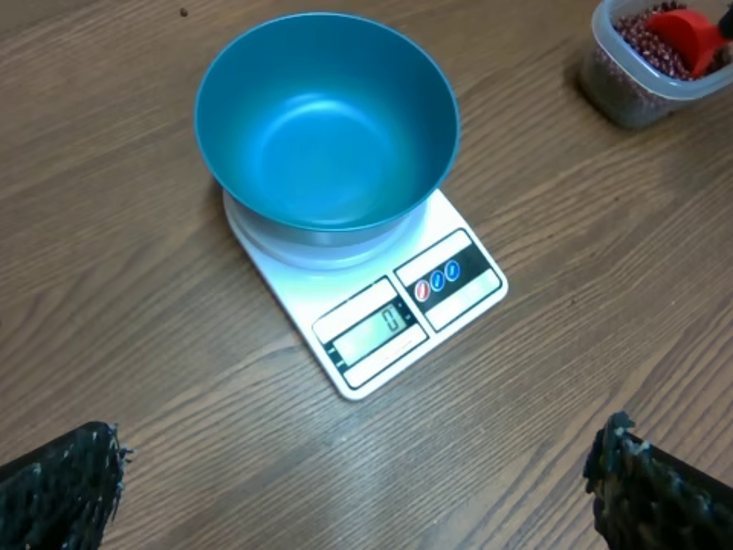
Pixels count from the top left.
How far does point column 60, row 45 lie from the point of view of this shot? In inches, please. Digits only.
17.1
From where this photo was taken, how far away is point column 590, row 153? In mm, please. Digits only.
450
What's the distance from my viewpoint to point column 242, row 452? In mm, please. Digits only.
329
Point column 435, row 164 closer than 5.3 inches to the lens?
no
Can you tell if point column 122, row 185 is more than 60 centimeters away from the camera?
no
